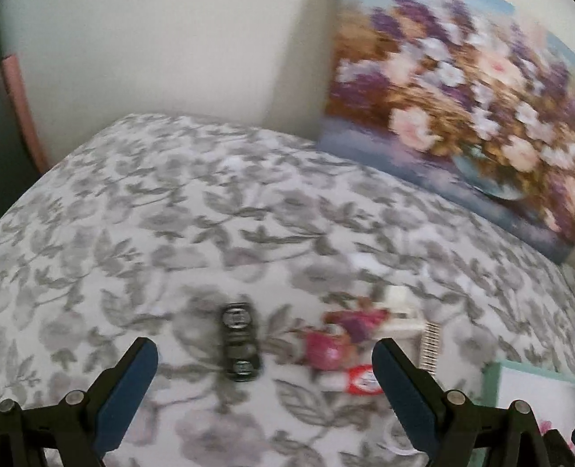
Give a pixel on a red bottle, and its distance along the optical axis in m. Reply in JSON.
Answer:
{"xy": [361, 379], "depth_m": 0.202}

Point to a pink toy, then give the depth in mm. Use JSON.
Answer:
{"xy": [323, 346], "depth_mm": 206}

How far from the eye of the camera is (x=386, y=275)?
11.88 inches

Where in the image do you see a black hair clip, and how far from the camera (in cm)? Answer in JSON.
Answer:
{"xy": [239, 342], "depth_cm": 21.1}

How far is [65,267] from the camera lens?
263mm

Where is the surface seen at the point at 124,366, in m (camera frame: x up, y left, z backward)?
(-0.045, 0.056, -0.074)

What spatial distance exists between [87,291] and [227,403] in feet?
0.665

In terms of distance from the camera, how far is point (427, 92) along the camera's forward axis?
347mm

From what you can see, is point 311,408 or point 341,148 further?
point 341,148

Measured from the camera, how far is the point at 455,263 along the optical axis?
0.328 m

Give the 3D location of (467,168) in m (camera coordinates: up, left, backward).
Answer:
(0.118, -0.307, -0.384)

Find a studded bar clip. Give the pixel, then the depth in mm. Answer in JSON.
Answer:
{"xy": [429, 345], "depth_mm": 232}

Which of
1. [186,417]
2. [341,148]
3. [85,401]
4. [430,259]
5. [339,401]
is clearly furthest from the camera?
[341,148]

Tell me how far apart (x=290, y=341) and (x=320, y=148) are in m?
0.347

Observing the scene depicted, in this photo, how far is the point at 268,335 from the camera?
242 mm

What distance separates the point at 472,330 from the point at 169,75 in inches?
29.36

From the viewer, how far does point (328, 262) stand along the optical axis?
0.979ft

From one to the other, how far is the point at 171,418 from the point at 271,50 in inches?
22.88

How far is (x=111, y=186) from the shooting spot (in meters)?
0.373

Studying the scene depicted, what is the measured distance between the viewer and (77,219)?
1.043ft

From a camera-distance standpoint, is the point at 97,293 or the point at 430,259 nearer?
the point at 97,293
